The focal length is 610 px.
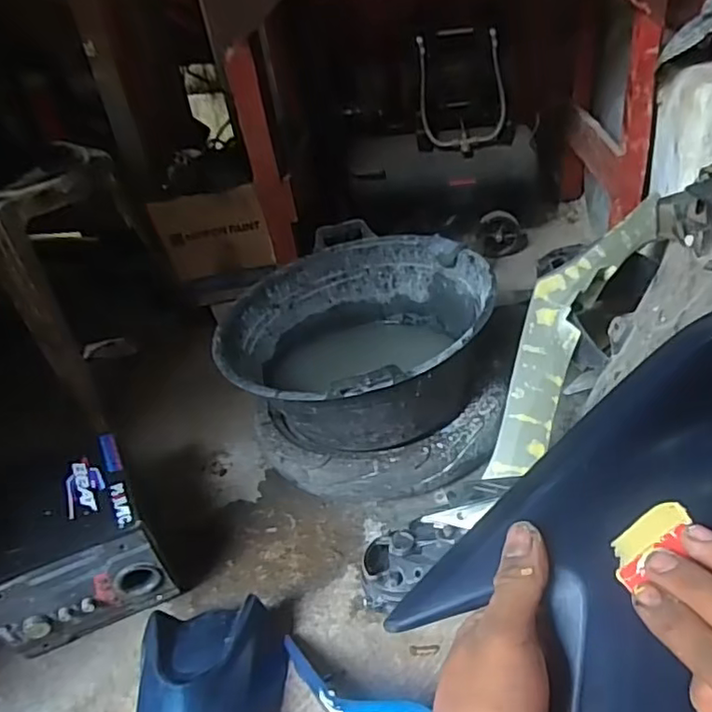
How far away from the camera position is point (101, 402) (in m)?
1.288

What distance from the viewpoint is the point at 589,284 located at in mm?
1057

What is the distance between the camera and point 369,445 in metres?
1.006

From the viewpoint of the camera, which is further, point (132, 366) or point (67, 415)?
point (132, 366)

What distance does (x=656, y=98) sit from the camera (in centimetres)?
123.2

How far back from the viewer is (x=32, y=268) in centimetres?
123.3

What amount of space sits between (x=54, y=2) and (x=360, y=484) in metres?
1.350

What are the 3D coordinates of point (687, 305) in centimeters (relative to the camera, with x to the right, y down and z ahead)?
(45.8, -6.8, 81.1)

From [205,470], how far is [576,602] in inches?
38.76

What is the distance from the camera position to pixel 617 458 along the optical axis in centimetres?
29.0

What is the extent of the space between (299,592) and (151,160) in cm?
114.1

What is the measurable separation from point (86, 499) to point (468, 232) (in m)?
1.115

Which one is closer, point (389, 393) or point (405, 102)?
point (389, 393)

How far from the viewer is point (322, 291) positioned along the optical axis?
4.166 ft

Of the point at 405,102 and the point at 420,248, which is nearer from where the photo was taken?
the point at 420,248

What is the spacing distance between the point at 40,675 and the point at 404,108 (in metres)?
1.388

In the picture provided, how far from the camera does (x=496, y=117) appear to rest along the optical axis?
5.170ft

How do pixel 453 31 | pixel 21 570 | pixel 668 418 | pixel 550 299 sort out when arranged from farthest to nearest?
pixel 453 31
pixel 550 299
pixel 21 570
pixel 668 418

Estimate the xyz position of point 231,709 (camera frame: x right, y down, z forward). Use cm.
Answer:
(-14.6, 41.7, 68.8)

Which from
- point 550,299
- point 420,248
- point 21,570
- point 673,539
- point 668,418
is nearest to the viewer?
point 673,539

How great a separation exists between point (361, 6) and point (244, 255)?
60.2 cm

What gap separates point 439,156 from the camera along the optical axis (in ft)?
5.299

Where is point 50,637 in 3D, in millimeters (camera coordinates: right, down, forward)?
(-406, 386, 843)
